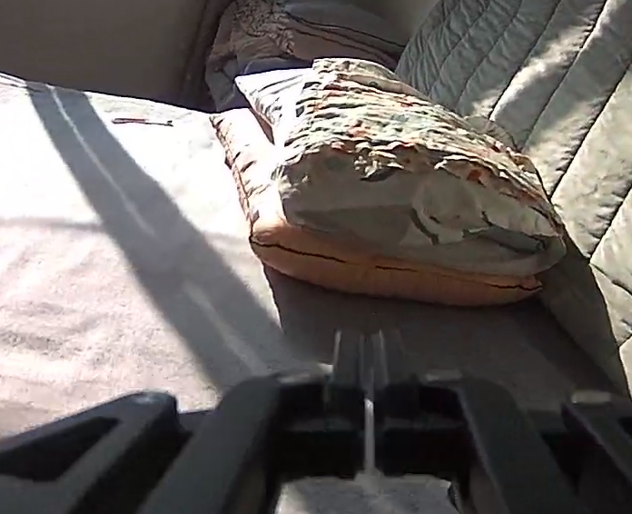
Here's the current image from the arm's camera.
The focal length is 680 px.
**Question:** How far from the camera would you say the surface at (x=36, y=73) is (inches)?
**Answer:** 92.1 in

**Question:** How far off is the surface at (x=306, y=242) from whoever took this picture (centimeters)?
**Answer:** 81.2 cm

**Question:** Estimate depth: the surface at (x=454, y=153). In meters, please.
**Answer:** 0.860 m

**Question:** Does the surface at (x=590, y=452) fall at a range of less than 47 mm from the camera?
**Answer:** no

